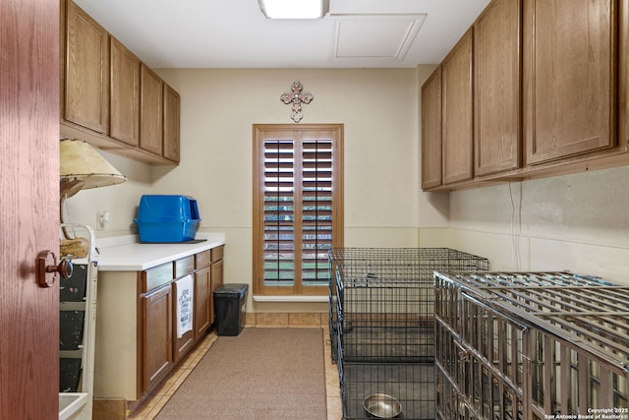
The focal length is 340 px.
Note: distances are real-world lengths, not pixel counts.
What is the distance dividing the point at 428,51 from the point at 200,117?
228 centimetres

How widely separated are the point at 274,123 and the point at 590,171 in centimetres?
259

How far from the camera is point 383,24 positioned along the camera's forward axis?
2570 mm

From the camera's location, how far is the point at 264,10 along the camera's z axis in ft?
7.57

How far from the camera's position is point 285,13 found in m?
2.36

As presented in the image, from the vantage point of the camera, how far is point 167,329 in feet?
7.18

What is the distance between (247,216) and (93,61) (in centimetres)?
180

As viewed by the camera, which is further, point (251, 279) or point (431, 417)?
point (251, 279)

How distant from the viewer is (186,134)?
3430 mm

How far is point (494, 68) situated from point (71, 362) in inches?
105

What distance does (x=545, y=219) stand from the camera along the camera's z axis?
1.86 meters

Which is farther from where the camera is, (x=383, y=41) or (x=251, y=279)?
(x=251, y=279)

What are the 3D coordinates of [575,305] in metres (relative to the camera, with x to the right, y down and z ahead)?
(0.83, 0.30, 1.08)

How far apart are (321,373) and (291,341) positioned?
2.02ft

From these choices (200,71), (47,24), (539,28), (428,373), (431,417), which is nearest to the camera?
(47,24)

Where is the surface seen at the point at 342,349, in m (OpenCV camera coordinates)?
(0.17, 0.86, 2.09)

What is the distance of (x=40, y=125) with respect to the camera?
0.90m

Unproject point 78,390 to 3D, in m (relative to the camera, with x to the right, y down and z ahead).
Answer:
(-1.13, 0.87, 1.62)

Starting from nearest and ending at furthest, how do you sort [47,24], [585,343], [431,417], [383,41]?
[585,343]
[47,24]
[431,417]
[383,41]

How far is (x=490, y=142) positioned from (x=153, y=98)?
261cm

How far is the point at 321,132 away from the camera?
341 cm

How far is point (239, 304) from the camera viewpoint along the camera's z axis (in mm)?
3109

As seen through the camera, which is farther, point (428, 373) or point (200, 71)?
point (200, 71)
